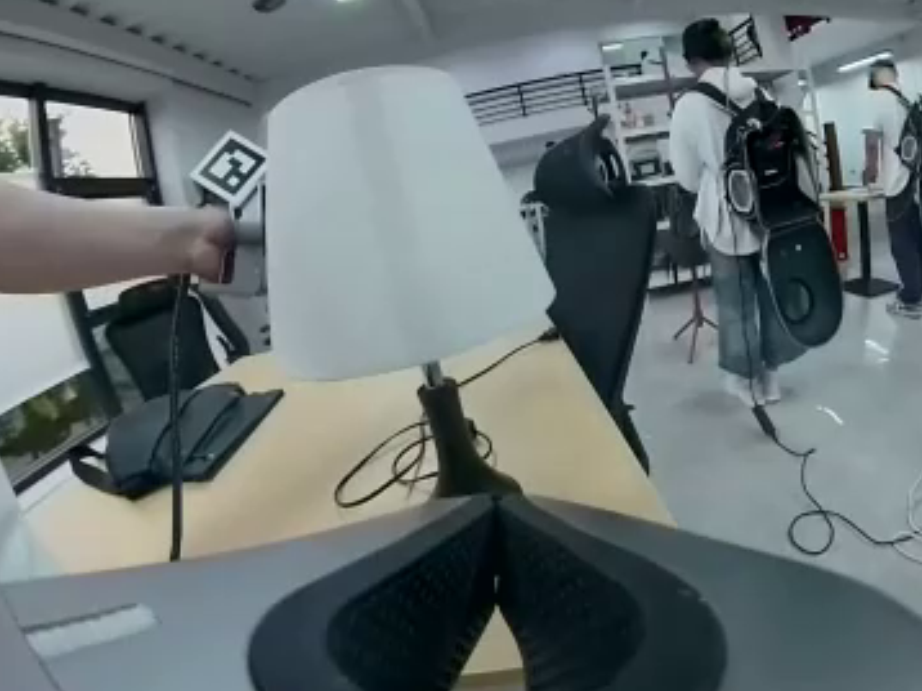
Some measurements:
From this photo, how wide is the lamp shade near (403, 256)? Approximately 5.8 in
